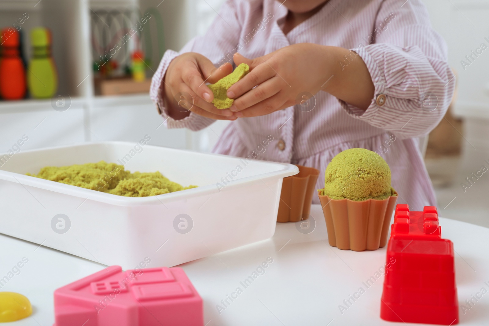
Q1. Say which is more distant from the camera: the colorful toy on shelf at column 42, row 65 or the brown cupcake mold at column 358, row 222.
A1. the colorful toy on shelf

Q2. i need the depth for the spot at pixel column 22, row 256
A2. 63.8 cm

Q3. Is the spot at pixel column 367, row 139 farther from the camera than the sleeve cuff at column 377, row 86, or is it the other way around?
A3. the spot at pixel column 367, row 139

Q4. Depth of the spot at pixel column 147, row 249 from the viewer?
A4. 59.4 cm

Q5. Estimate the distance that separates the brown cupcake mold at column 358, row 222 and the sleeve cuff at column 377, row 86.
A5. 17.4 cm

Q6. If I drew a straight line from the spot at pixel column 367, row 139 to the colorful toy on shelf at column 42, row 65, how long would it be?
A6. 83.7 cm

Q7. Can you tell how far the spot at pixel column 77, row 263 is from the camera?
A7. 62.2 cm

